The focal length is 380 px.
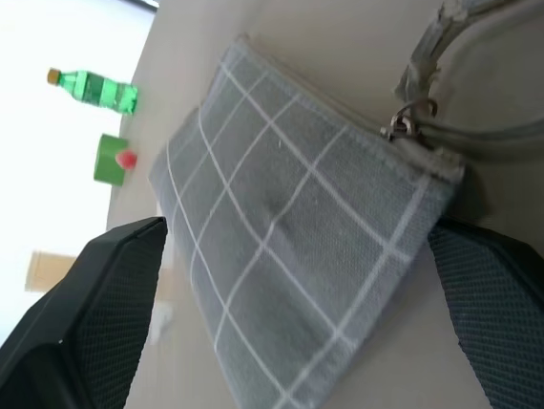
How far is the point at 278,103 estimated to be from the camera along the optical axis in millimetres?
159

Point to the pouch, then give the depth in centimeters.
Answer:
(288, 247), 13.1 centimeters

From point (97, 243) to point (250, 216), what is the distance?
8.5 centimetres

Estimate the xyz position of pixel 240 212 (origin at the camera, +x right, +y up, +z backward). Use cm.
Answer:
(-1.4, -0.4, -16.4)

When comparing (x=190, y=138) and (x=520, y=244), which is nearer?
(x=520, y=244)

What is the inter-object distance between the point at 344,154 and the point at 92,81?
727mm

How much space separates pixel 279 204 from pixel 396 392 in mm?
71

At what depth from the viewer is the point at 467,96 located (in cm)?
10.5

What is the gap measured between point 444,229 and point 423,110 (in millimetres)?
38

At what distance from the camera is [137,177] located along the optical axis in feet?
1.88

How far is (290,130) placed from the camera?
0.477ft

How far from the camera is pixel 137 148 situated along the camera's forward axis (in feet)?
2.06

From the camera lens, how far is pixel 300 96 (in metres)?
0.15

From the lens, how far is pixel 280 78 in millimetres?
167

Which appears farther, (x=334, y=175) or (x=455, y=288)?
(x=334, y=175)

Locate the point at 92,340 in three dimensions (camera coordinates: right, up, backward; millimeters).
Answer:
(-29, -22, -60)

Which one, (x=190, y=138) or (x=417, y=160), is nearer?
(x=417, y=160)

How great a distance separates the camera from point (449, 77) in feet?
0.36
